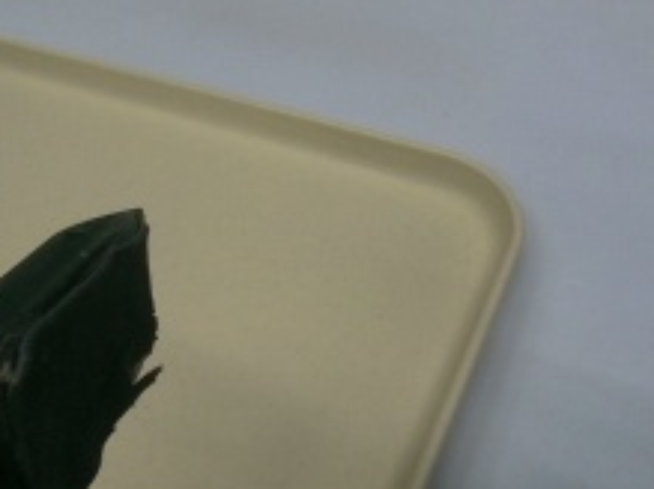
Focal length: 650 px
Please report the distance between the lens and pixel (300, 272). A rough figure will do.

0.20 m

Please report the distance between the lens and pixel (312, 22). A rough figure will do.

0.32 m

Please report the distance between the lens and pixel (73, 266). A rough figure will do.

0.08 m

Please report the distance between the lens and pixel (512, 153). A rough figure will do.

0.24 m

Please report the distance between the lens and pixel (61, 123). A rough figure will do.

0.26 m

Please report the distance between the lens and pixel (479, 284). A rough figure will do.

0.19 m

